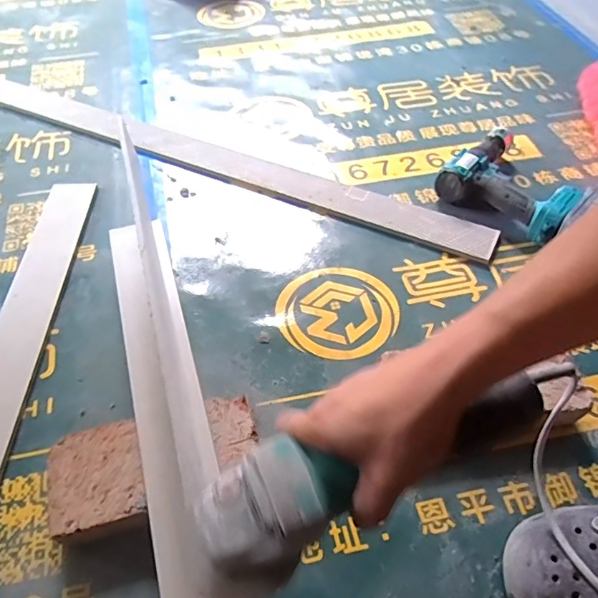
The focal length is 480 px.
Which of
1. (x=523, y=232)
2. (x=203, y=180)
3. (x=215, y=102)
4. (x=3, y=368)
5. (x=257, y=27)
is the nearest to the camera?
(x=3, y=368)

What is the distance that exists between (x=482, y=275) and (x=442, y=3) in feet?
3.042

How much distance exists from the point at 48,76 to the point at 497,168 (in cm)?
94.1

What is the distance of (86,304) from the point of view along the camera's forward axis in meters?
0.669

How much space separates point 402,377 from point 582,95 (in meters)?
0.942

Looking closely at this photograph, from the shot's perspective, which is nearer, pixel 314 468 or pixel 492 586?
pixel 314 468

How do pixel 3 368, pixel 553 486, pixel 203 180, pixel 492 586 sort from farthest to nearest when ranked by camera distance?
pixel 203 180
pixel 3 368
pixel 553 486
pixel 492 586

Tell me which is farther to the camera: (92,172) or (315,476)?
(92,172)

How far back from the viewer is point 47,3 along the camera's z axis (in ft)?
4.231

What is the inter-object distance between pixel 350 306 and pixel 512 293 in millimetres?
388

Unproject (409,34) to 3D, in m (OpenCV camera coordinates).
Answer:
(0.250, -0.597, 1.178)

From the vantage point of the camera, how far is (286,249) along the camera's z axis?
0.757m

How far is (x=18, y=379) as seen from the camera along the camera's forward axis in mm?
601

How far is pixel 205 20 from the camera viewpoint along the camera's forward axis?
4.063 ft

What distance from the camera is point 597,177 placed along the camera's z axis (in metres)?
0.861

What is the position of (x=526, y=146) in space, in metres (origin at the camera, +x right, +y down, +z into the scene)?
(0.405, -0.267, 0.911)

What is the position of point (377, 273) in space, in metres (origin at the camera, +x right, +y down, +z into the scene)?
(0.115, -0.033, 0.717)

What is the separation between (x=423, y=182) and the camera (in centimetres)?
84.2

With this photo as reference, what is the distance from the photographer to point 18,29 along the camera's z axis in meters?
1.196

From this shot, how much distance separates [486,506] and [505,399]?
0.225 metres

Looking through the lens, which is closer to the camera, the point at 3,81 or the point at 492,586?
the point at 492,586

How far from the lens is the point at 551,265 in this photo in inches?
11.57

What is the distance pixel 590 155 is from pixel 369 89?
429mm
